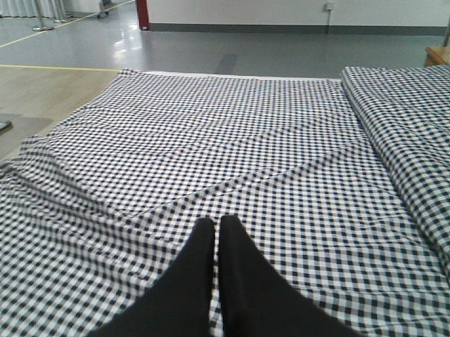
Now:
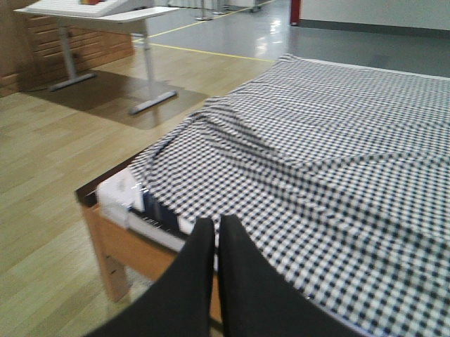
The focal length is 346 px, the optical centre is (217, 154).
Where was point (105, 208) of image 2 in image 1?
out of view
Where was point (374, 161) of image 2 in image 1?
[220, 191]
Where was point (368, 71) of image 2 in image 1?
[211, 79]
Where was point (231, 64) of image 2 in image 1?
[79, 78]
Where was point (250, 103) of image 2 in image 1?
[80, 138]
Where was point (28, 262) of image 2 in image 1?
out of view
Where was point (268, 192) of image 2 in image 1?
[95, 273]
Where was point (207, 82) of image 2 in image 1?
[50, 104]
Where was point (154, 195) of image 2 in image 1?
out of view
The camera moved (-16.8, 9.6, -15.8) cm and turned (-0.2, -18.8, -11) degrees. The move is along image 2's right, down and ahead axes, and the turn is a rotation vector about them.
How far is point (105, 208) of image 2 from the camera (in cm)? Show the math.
In image 1: out of view, so can't triangulate
Depth by eye ≈ 93.1 cm
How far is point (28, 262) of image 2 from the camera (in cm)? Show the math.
In image 1: out of view, so can't triangulate
Depth by eye ≈ 136.2 cm
